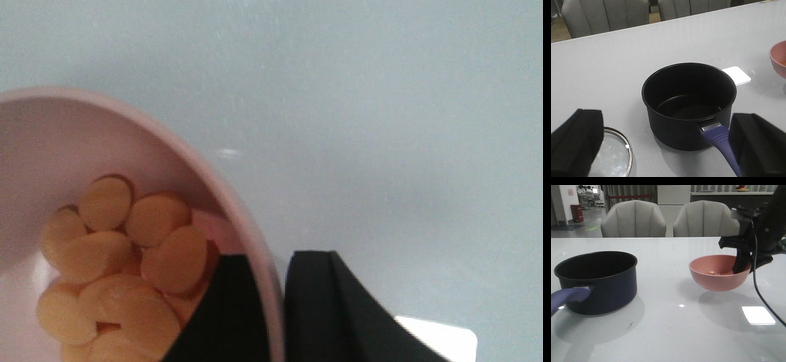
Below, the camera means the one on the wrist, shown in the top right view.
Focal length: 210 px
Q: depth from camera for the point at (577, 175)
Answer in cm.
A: 7.8 cm.
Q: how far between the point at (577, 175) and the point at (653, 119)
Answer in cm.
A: 28.8 cm.
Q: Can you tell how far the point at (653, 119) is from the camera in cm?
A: 36.5 cm.
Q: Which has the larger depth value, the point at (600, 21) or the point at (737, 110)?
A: The point at (600, 21).
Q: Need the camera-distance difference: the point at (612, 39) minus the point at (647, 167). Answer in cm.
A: 43.9 cm.
